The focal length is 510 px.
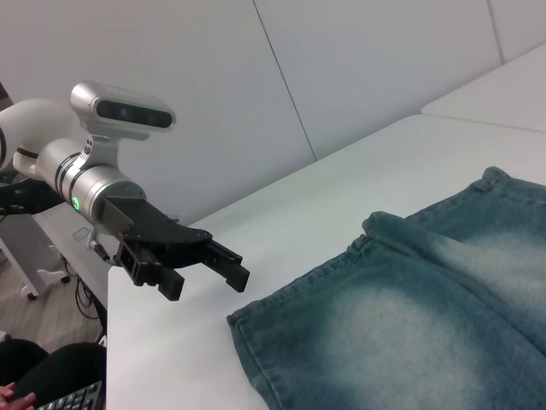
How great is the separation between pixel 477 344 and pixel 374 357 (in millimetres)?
80

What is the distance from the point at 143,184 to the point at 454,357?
611mm

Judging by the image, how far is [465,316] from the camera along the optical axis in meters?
0.409

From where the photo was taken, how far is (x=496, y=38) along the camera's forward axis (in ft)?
3.126

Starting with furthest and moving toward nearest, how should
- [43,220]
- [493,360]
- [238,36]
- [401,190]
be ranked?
[43,220]
[238,36]
[401,190]
[493,360]

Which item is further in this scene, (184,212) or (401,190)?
(184,212)

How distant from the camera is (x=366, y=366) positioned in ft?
1.346

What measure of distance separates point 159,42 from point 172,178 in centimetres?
21.8

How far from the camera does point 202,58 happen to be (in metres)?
0.826

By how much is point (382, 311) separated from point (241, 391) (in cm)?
14.2

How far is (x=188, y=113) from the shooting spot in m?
0.845

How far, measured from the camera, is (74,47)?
2.504 feet

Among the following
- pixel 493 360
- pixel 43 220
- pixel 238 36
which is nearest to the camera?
pixel 493 360

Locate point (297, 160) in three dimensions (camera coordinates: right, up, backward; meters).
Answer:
(0.034, 0.083, -0.929)

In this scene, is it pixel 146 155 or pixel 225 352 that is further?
pixel 146 155

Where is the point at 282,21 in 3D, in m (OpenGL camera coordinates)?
(0.007, 0.300, -0.844)

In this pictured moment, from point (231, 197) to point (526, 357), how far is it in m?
0.628

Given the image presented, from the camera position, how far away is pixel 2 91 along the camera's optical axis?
0.769 metres

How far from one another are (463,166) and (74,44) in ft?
1.880

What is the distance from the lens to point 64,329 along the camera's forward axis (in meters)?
2.635

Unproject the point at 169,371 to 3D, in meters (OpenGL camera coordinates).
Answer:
(-0.108, -0.164, -0.514)

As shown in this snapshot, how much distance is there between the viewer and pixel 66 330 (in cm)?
260.3

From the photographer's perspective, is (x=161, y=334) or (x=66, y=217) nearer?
(x=161, y=334)
